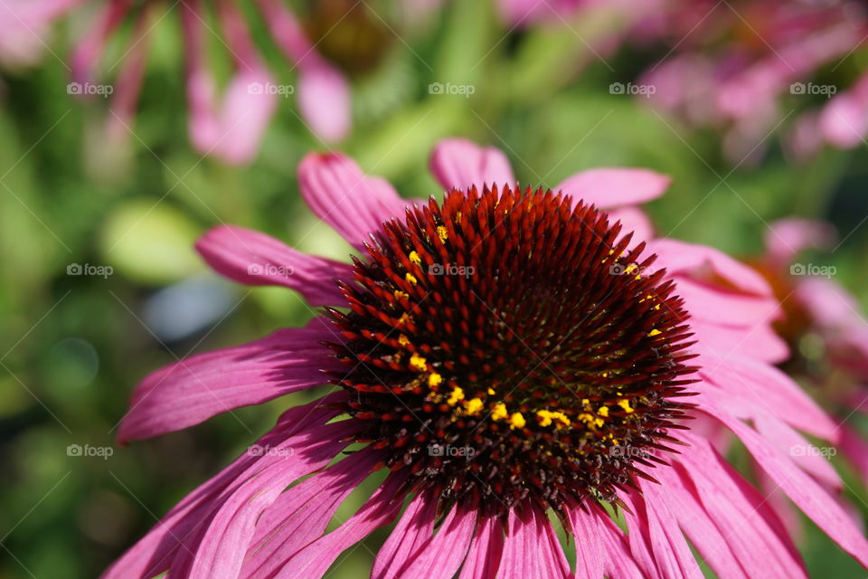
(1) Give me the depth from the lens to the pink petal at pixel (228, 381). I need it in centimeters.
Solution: 10.0
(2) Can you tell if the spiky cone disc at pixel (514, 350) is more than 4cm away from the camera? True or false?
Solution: true
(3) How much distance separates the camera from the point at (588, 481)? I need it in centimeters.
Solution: 9.3
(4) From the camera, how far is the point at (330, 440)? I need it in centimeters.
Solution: 9.7
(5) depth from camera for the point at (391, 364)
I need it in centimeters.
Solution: 9.3
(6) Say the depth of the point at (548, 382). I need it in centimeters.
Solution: 9.4
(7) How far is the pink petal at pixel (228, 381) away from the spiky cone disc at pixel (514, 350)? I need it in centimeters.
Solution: 2.8
